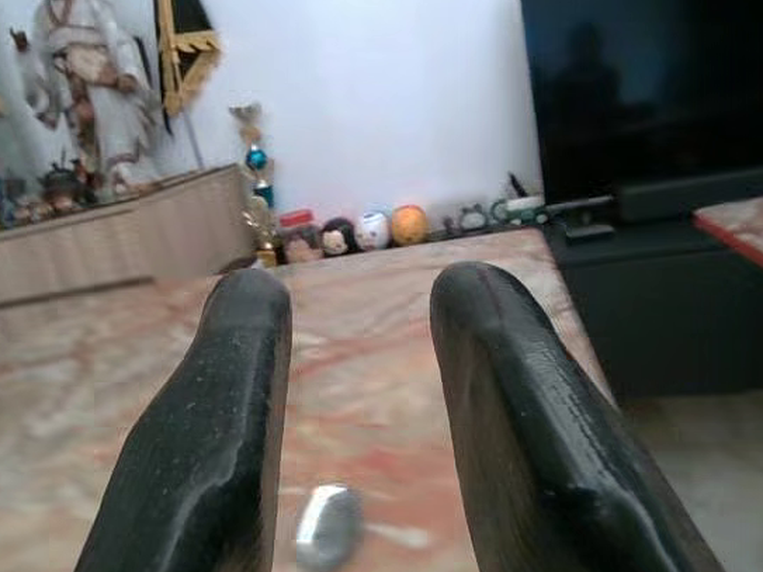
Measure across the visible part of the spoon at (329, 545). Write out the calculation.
Real span ≈ 3.4 cm
Edges: (295, 545), (356, 545)
Span in the image = 356 - 295 = 61 px
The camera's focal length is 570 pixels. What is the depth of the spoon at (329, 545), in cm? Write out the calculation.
Distance from the camera = focal length · real span / span in the image = 570 · 3.4 / 61 = 31.8 cm
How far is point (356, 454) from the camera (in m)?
0.413
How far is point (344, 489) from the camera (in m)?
0.340
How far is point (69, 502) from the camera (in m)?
0.435
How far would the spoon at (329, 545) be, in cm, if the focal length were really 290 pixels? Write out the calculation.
Distance from the camera = focal length · real span / span in the image = 290 · 3.4 / 61 = 16.2 cm
